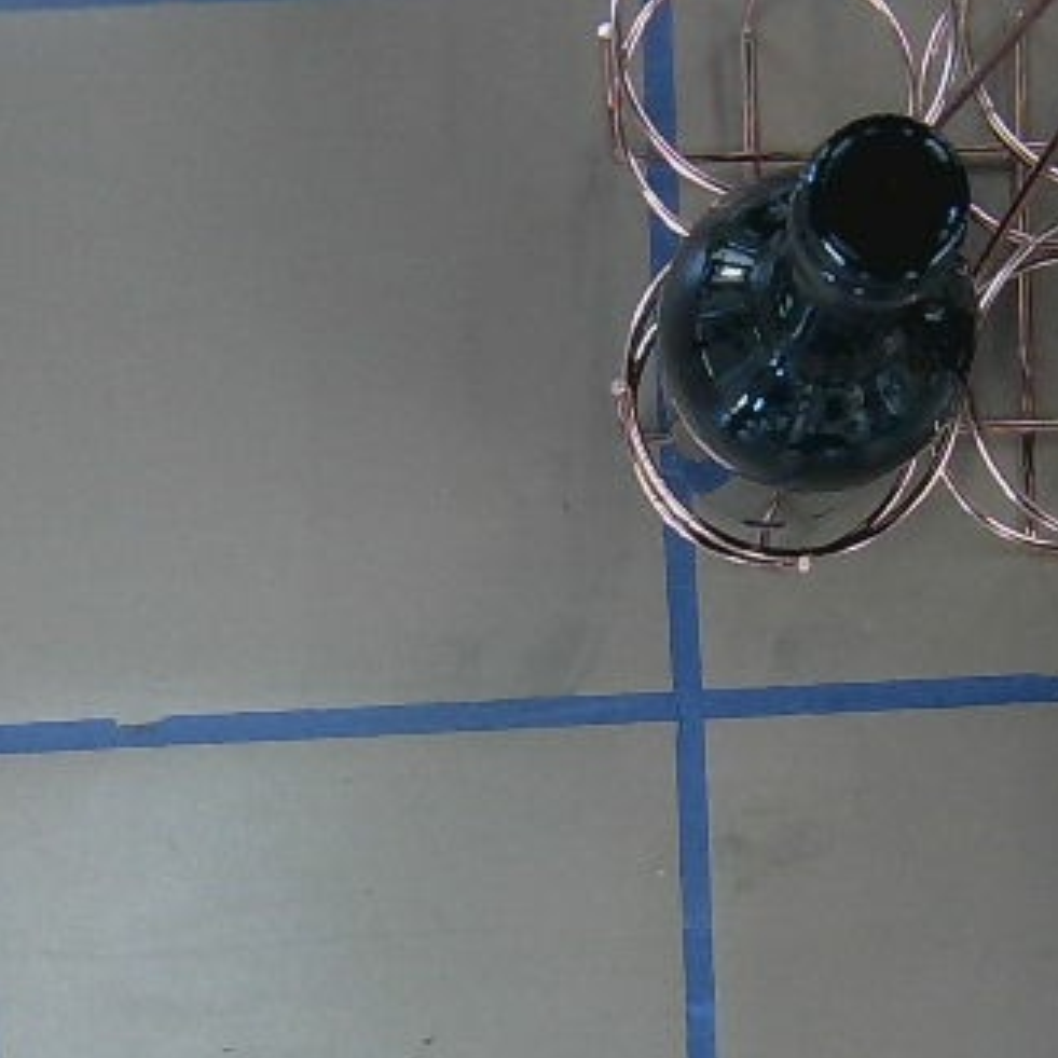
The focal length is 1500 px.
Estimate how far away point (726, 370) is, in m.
0.320
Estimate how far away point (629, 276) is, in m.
0.485
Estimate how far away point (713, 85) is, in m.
0.479
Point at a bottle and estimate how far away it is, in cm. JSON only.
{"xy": [816, 292], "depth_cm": 24.8}
